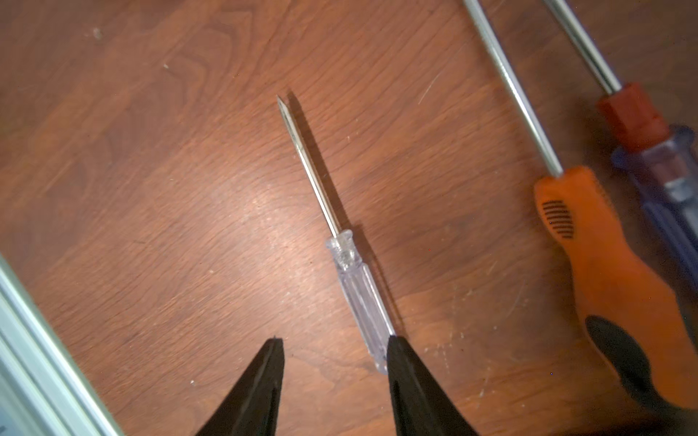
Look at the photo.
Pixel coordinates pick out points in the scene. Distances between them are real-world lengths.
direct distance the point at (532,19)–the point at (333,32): 0.084 meters
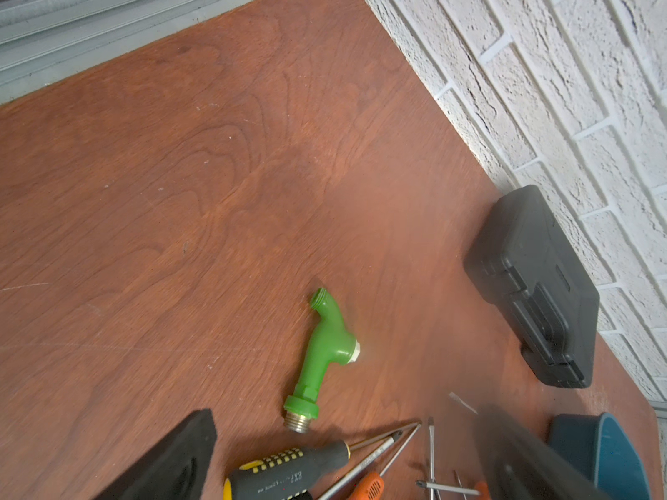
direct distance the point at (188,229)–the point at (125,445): 0.137 meters
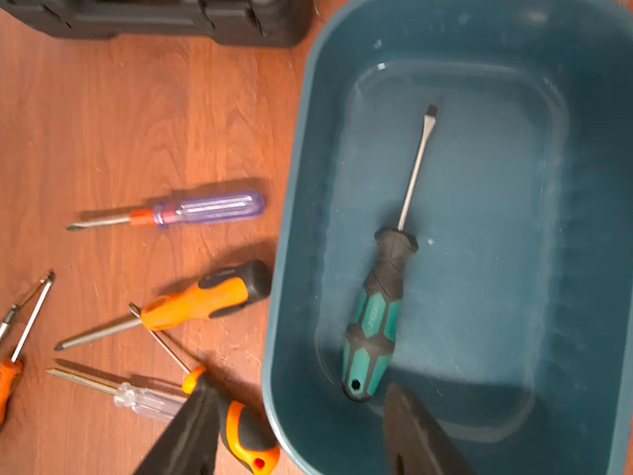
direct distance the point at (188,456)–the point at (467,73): 0.242 meters
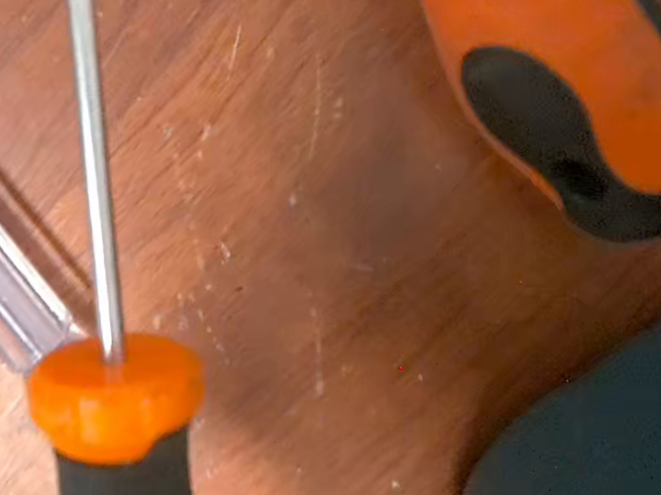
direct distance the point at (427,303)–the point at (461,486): 0.040 meters
